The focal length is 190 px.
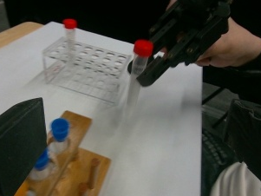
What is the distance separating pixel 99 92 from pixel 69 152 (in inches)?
8.27

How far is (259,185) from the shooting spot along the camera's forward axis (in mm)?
292

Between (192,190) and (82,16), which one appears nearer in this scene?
(192,190)

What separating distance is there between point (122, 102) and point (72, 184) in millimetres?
189

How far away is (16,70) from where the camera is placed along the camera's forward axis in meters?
0.39

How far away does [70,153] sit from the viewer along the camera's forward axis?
0.596 ft

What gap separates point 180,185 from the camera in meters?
0.27

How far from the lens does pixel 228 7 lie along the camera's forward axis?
0.23 meters

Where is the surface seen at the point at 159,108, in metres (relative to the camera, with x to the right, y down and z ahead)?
(0.057, 0.022, 0.385)

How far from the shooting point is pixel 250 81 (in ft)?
1.12

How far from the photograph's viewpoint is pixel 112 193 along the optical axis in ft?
0.80

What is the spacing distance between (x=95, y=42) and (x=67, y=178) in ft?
1.38

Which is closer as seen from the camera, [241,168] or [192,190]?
[192,190]

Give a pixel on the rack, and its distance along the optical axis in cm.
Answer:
(84,167), 24.6 cm

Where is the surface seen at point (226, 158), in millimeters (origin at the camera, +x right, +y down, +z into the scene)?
(196, 123, 397)

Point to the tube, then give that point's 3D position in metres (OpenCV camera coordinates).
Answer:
(143,47), at (0.014, -0.054, 0.206)

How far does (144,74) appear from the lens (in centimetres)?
22.8

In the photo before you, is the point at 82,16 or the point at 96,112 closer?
the point at 96,112

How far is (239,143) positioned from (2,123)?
0.09 m
